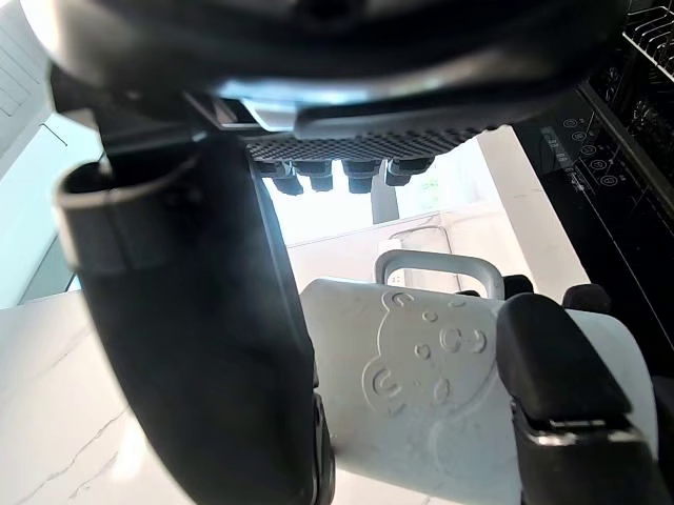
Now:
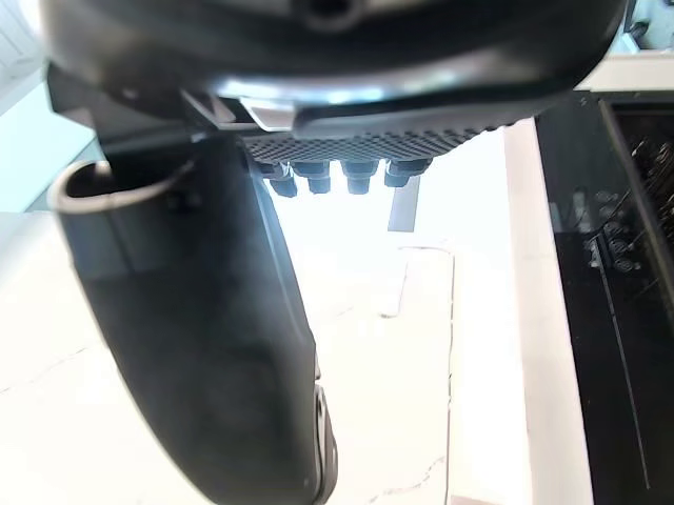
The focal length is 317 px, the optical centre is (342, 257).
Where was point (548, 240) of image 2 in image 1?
[534, 181]
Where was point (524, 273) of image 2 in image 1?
[519, 213]
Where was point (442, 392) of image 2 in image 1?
hidden
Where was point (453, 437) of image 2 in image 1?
hidden
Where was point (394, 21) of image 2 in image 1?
on the gripper
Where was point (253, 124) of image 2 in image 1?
on the gripper
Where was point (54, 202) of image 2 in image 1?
on the gripper
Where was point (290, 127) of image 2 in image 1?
on the gripper
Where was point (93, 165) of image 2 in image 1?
on the gripper
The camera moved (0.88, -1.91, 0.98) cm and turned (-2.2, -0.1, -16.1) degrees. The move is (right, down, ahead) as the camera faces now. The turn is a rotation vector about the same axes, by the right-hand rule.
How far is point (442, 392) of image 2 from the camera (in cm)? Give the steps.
In image 1: hidden, so can't triangulate
Depth ≈ 76.0 cm
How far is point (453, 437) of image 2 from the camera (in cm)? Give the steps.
In image 1: hidden, so can't triangulate
Depth ≈ 69.1 cm
